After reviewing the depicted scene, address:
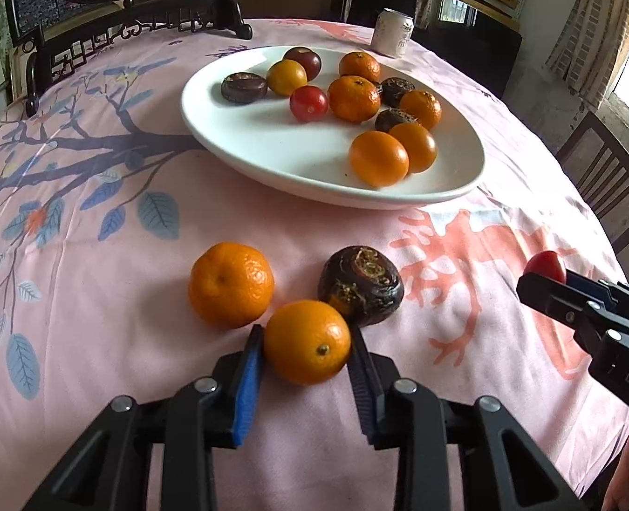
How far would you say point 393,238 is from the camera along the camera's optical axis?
17.3 cm

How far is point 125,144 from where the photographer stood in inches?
7.30

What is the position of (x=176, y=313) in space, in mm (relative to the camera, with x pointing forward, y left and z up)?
(126, 67, -28)

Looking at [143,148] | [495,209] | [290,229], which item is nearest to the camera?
[290,229]

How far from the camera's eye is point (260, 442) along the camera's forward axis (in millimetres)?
101

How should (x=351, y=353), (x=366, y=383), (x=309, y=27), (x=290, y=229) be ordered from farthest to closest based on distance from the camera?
(x=309, y=27), (x=290, y=229), (x=351, y=353), (x=366, y=383)

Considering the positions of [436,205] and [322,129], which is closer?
[436,205]

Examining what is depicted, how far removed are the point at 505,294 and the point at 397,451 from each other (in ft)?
0.416

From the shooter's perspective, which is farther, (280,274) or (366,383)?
(280,274)

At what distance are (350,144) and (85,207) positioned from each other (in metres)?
0.201

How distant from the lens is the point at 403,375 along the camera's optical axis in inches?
5.02

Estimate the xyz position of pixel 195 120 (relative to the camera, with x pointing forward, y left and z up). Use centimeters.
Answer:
(15.2, 7.3, 8.3)

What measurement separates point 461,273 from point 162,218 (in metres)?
0.189

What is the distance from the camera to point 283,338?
10.0cm

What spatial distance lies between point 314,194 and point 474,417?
120 millimetres

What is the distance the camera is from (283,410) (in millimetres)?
111

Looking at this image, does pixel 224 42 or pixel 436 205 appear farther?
pixel 224 42

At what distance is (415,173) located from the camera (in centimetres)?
20.3

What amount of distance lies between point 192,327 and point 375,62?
0.304 meters

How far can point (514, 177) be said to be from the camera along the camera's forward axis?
9.75 inches

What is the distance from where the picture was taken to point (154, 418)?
65 millimetres

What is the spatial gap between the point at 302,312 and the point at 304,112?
164 millimetres

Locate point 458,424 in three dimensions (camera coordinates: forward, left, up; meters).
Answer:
(0.065, -0.043, -0.049)
